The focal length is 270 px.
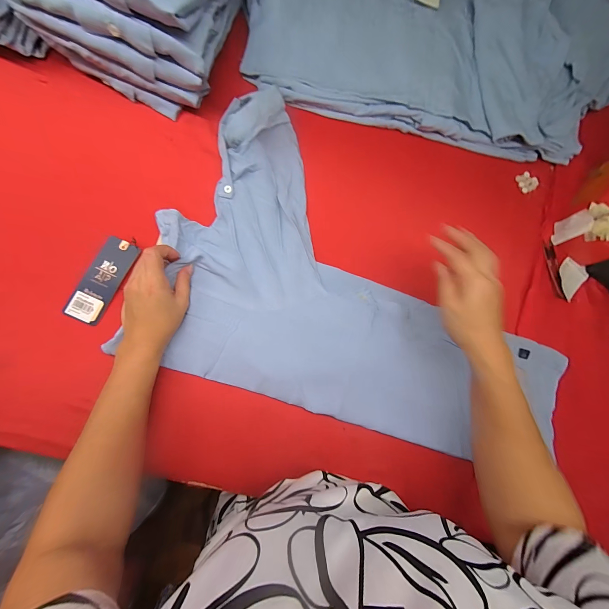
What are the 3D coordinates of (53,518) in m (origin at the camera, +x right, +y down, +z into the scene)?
(-0.226, 0.193, 0.241)

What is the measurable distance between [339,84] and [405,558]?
59.0cm

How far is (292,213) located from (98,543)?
41.7 centimetres

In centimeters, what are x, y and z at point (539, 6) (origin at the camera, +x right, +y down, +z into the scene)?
(41.6, -52.8, 47.6)

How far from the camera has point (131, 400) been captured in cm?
29.9

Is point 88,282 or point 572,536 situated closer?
point 572,536

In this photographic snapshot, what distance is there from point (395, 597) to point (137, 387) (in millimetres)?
299

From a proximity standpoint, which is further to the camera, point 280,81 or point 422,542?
point 280,81

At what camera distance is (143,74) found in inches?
13.85

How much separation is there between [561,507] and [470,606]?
167 millimetres

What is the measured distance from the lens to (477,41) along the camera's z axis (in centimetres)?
47.5

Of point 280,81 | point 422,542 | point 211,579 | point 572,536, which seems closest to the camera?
point 211,579

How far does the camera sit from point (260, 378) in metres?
0.367

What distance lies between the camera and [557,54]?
476 mm

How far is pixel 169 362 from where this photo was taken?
35.9 cm

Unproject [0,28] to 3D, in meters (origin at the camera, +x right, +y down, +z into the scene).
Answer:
(-0.388, -0.352, 0.342)

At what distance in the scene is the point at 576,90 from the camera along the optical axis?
1.605ft

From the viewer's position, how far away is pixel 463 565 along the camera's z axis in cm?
19.5

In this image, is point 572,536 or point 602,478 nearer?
point 572,536

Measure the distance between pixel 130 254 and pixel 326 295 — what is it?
0.280 meters

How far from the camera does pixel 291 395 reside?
370 mm

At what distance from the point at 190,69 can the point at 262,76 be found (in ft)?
0.385

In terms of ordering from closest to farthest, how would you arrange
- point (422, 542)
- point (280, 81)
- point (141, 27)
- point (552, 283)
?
point (422, 542), point (141, 27), point (280, 81), point (552, 283)
